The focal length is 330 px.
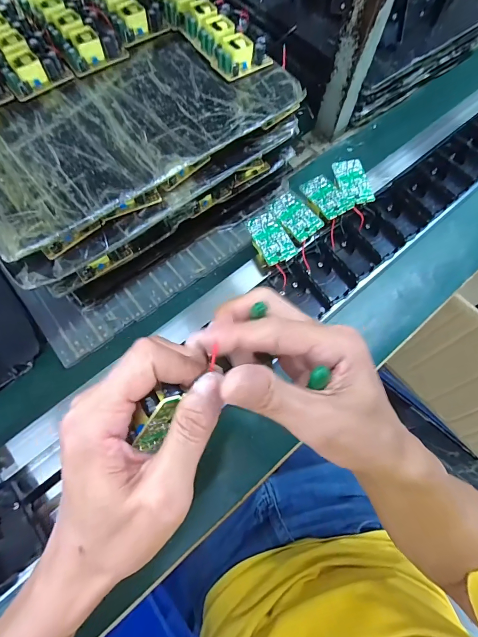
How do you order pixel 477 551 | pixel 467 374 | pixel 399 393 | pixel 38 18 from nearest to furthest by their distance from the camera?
pixel 477 551 → pixel 38 18 → pixel 467 374 → pixel 399 393

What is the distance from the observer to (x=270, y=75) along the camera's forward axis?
0.368m

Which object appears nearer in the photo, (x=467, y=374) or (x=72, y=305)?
(x=72, y=305)

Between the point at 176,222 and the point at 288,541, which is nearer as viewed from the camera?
the point at 176,222

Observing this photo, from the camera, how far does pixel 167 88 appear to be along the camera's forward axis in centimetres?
35.5

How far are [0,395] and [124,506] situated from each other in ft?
1.085

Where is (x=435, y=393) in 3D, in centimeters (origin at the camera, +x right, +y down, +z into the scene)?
(36.1, 13.7, 59.8)

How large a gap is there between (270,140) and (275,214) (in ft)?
0.271

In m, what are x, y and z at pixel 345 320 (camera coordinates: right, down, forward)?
(0.140, 0.002, 0.429)

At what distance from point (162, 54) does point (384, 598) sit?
2.169 ft

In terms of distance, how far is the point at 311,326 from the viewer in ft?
0.626

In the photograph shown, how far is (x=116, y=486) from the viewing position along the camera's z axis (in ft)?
0.498

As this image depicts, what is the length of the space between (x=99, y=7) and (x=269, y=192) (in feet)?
0.946

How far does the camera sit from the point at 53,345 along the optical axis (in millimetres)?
405

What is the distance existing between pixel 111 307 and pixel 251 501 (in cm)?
34.9

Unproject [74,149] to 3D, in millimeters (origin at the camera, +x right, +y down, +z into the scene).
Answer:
(-163, -168, 323)

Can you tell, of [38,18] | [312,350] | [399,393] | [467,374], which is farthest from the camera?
[399,393]

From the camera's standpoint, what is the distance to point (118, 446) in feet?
0.516

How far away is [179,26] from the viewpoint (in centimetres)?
38.5

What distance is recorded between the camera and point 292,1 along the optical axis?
0.562 m

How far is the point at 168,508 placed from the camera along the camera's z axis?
151mm

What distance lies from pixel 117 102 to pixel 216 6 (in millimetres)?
168

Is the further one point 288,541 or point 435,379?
point 435,379
